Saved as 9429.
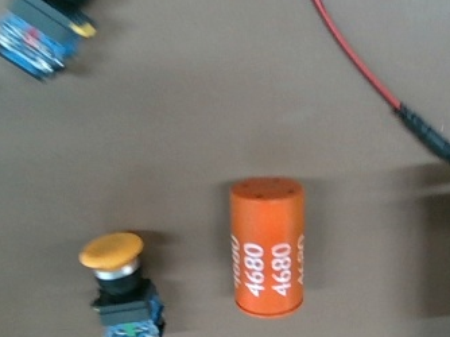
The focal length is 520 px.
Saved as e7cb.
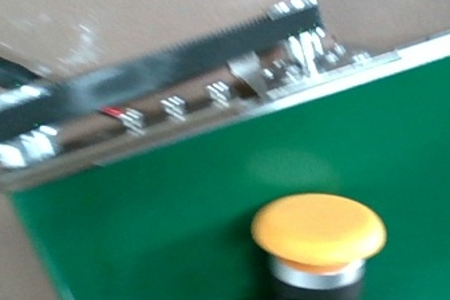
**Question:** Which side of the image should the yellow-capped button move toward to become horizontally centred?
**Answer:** left

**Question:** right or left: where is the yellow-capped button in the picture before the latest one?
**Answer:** left

